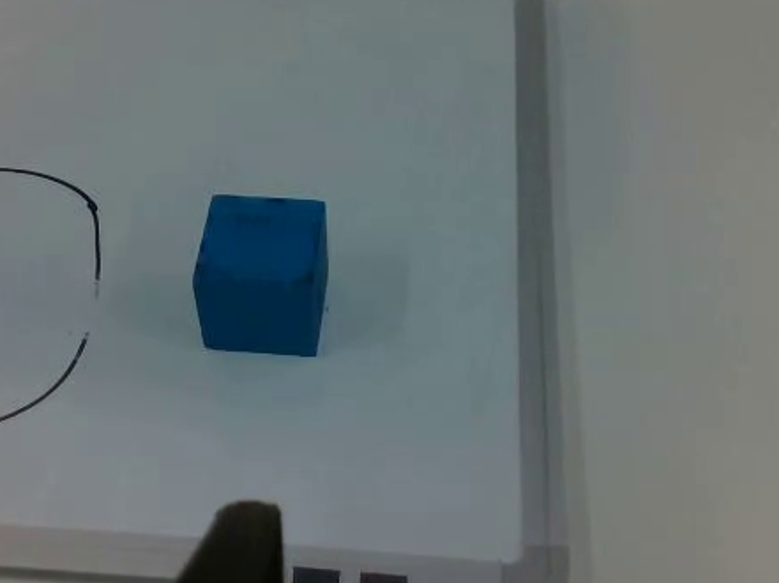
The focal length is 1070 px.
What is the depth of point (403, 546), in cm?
41.1
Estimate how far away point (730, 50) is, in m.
0.599
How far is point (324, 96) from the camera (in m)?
0.584
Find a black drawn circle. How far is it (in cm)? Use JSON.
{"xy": [13, 170], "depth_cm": 55.6}
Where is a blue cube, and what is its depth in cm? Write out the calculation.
Pixel: (260, 280)
Endpoints: (255, 350), (266, 199)
Size in pixels = √((266 − 255)² + (350 − 199)²) = 151 px
Physical size ≈ 6.6 cm
Distance = focal length × physical size / size in pixels = 1070 × 6.6 / 151 = 46.8 cm
